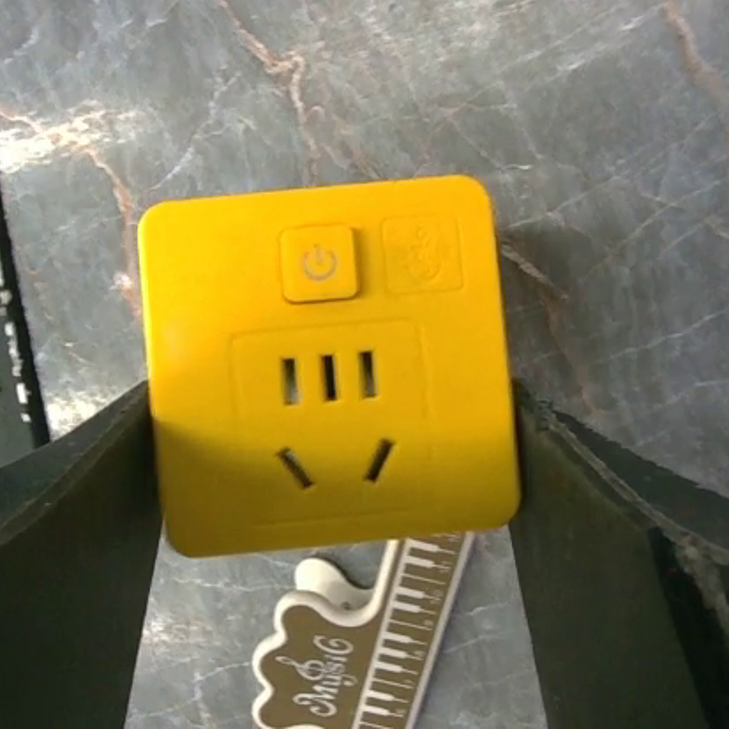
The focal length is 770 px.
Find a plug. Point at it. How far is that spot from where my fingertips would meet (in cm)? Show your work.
Where the fingertips would meet: pixel (334, 394), depth ≈ 15.0 cm
Plug: pixel (322, 288), depth ≈ 12.3 cm
Forward = object depth − fingertip depth = 12.3 − 15.0 = -2.7 cm
Right of the fingertips ≈ -0.2 cm
Down from the fingertips ≈ -2.0 cm
Distance = √(forward² + right² + down²) = √((-2.7)² + (-0.2)² + (-2.0)²) = 3.4 cm
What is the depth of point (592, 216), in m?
0.172
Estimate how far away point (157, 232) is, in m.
0.126
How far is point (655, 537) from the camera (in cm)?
7.5
